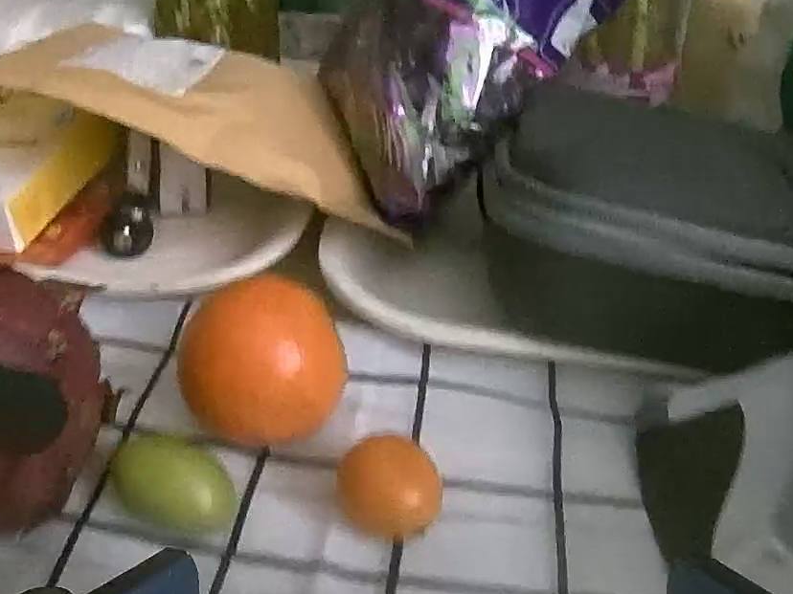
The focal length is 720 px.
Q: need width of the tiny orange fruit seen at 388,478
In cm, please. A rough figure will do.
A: 3 cm
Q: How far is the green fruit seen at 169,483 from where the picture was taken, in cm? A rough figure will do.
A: 18 cm
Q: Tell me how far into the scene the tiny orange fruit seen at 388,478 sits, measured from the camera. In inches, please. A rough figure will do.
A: 8 in
